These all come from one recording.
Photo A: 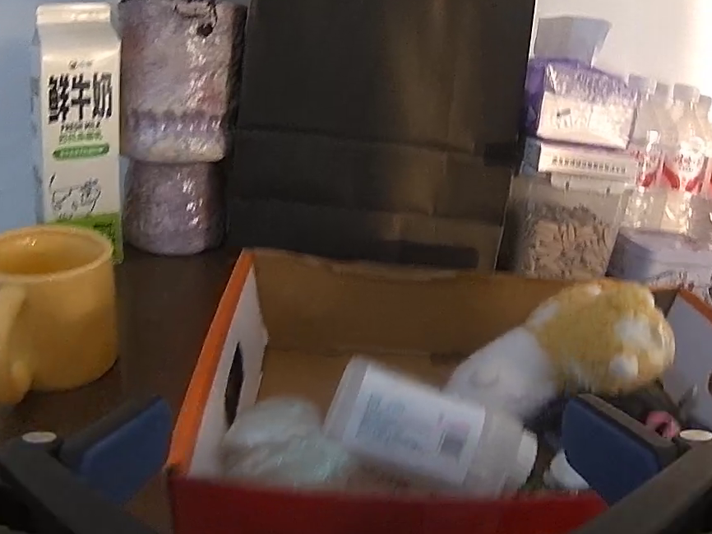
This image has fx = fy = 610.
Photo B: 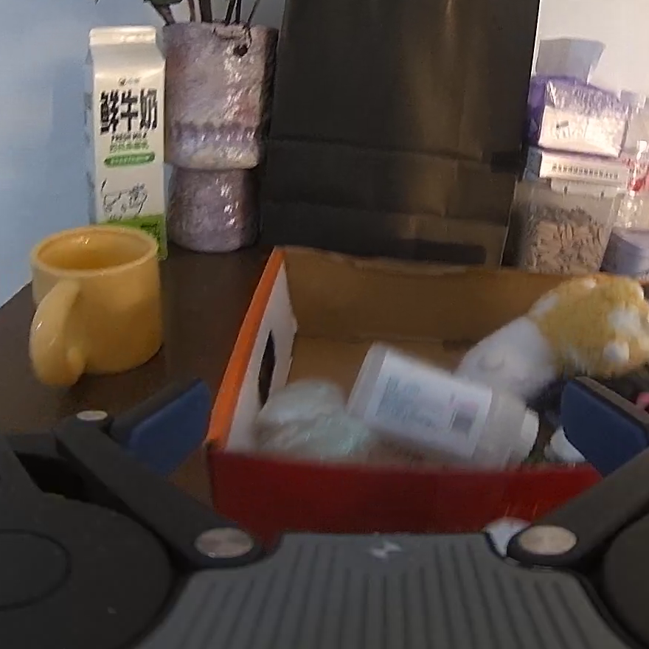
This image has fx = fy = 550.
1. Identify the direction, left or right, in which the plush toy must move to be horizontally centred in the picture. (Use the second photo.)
left
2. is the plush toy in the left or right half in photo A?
right
